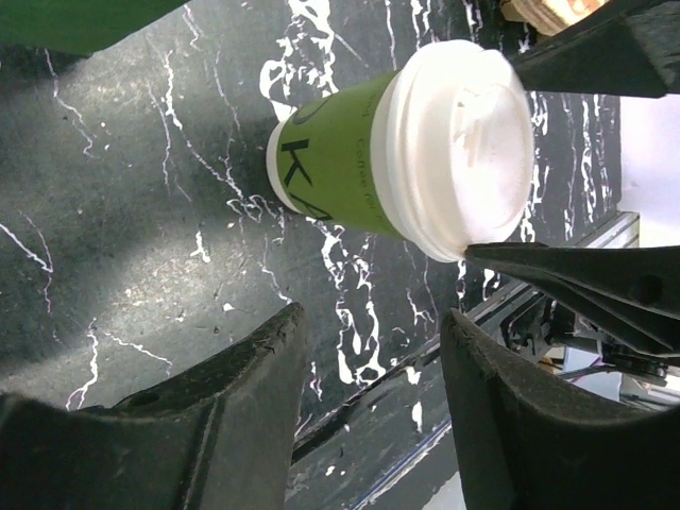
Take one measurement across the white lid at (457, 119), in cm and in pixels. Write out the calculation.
Real size ≈ 7.5 cm
Edge pixels: (449, 41), (470, 243)
Size in the image = √((470 − 449)² + (243 − 41)²) = 203 px
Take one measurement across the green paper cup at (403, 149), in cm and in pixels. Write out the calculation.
Real size ≈ 8.0 cm
Edge pixels: (370, 81), (457, 259)
Size in the image = √((457 − 370)² + (259 − 81)²) = 198 px
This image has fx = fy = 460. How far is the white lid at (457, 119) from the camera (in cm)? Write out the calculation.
Distance = focal length × real size ÷ size in the image = 460 × 7.5 ÷ 203 = 17.0 cm
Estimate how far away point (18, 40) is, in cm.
16.3
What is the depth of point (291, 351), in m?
0.12
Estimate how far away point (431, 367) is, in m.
0.38
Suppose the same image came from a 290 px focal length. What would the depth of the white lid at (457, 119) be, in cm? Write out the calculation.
Distance = focal length × real size ÷ size in the image = 290 × 7.5 ÷ 203 = 10.7 cm
